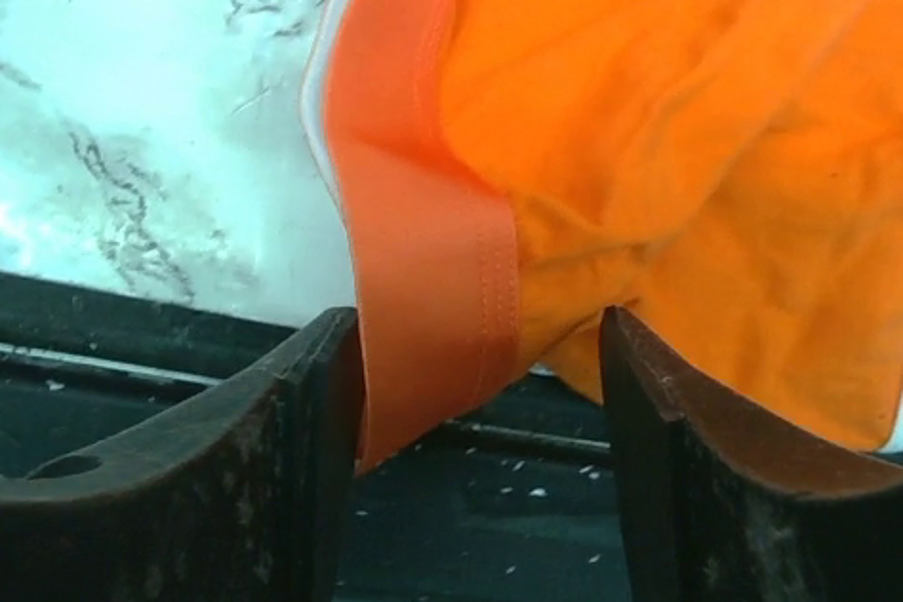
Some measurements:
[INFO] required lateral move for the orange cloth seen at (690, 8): Right
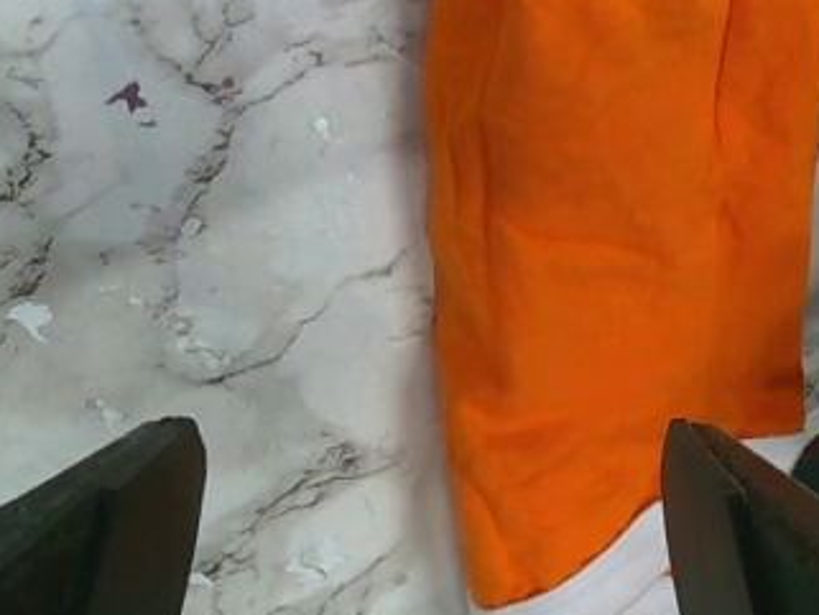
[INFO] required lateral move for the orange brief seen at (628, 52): Right
